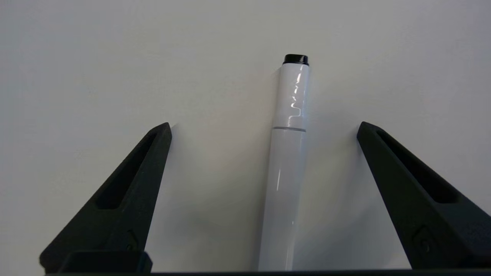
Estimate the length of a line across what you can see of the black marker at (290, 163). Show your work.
True size ≈ 1.8 cm
Endpoints: (268, 161), (304, 165)
Size in pixels = sqrt((304 - 268)^2 + (165 - 161)^2) = 36 px
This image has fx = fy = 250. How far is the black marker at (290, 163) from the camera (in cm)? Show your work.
Depth = focal length * true size / size in pixels = 250 * 1.8 / 36 = 12.5 cm
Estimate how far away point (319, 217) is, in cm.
12.7
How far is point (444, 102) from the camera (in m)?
0.129
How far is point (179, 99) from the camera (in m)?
0.132
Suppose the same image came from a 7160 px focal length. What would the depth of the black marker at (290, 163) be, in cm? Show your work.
Depth = focal length * true size / size in pixels = 7160 * 1.8 / 36 = 358.0 cm
